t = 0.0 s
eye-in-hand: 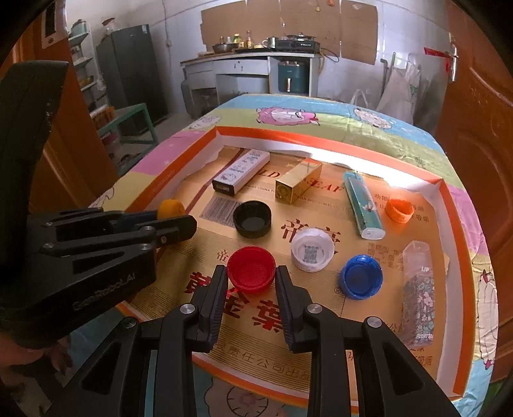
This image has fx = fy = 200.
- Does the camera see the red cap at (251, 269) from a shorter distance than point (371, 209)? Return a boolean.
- true
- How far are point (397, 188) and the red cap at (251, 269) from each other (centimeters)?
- 19.2 cm
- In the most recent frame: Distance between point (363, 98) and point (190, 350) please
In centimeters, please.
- 127.9 cm
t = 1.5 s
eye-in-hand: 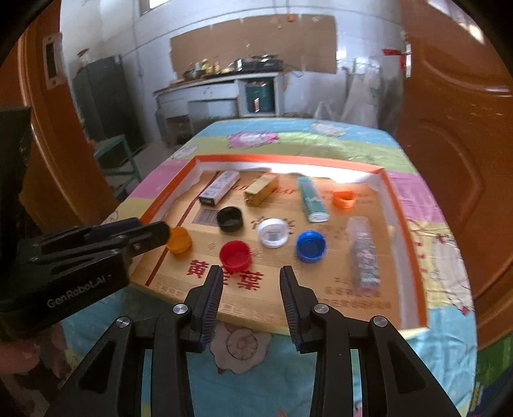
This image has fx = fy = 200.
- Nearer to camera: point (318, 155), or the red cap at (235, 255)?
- the red cap at (235, 255)
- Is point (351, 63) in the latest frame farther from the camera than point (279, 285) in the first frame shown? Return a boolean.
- true
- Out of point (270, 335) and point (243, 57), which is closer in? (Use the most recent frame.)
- point (270, 335)
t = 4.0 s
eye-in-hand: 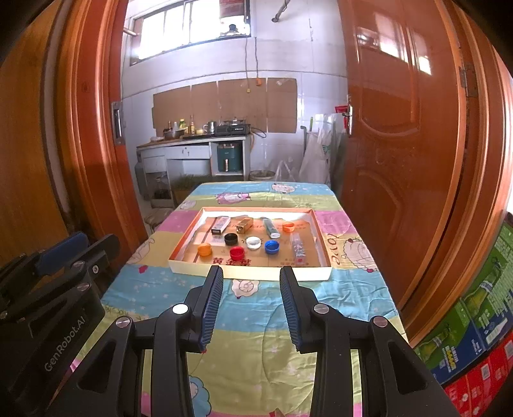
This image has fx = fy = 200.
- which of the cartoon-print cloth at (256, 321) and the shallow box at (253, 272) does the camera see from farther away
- the shallow box
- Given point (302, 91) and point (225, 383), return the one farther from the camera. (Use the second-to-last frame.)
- point (302, 91)
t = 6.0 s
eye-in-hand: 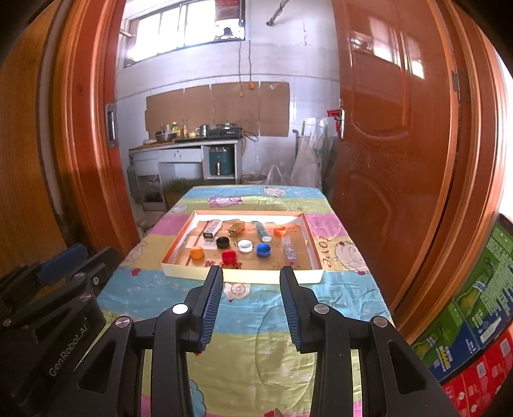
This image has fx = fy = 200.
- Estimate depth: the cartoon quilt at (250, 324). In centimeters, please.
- 26.7 cm
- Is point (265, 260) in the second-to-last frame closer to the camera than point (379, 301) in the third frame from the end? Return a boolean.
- false
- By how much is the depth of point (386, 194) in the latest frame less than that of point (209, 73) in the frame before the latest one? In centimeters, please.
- 119.1 cm
